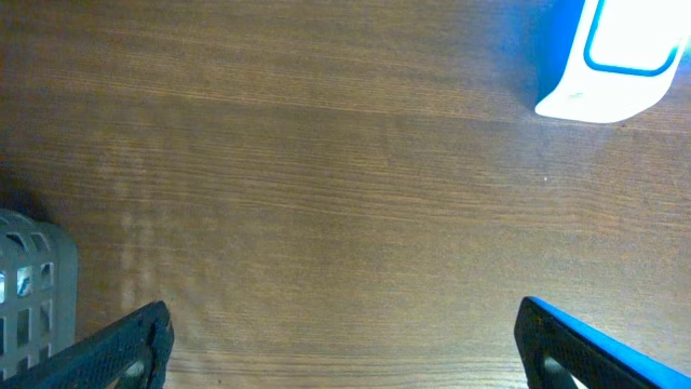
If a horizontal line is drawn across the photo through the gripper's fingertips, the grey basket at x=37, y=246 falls above it.
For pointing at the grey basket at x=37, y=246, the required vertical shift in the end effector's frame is down.
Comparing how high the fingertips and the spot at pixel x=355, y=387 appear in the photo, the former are higher.
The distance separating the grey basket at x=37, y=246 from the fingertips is 12.7 inches.
